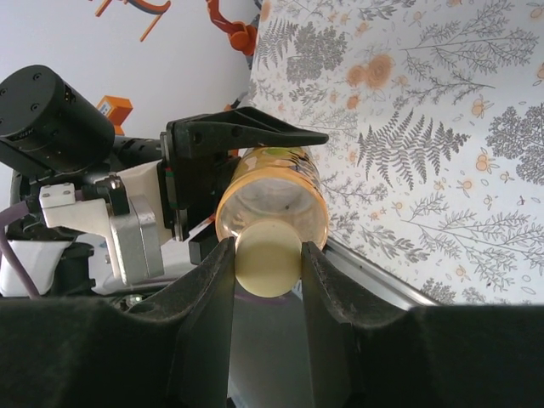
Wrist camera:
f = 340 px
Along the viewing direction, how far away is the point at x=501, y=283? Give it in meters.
0.333 meters
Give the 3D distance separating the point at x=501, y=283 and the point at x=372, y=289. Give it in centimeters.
16.9 centimeters
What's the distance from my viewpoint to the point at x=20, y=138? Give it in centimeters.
20.9 centimeters
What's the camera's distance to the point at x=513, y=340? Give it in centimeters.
3.2 centimeters
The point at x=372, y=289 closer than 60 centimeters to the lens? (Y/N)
Y
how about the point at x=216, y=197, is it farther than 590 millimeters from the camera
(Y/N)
N
